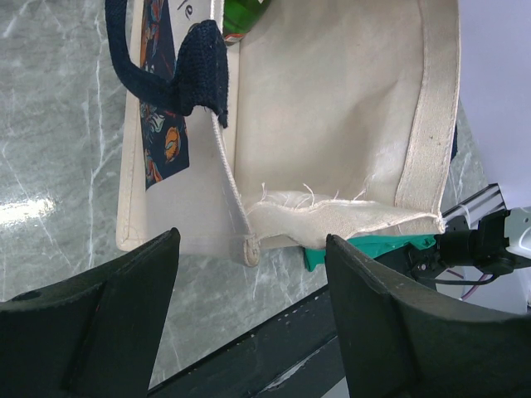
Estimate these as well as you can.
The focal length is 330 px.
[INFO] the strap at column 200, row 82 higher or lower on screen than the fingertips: Higher.
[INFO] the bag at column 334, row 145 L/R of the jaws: Right.
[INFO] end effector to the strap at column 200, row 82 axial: 3 cm.
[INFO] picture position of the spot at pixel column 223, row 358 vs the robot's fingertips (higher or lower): Lower.
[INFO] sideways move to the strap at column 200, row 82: Left: 2 cm.
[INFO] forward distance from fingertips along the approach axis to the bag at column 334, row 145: 14 cm.
